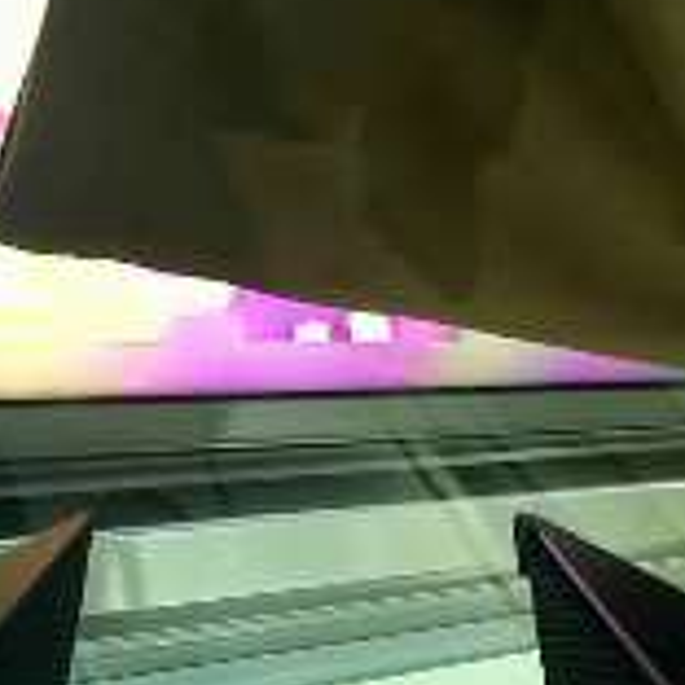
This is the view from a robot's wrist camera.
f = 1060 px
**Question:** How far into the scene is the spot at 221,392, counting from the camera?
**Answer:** About 22.7 centimeters

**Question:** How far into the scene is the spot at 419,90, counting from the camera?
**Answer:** About 16.1 centimeters

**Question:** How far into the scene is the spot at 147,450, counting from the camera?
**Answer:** About 22.9 centimeters

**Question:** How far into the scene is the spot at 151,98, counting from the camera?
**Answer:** About 14.4 centimeters

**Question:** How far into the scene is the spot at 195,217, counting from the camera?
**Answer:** About 15.9 centimeters

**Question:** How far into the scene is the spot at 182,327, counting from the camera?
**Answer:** About 21.4 centimeters

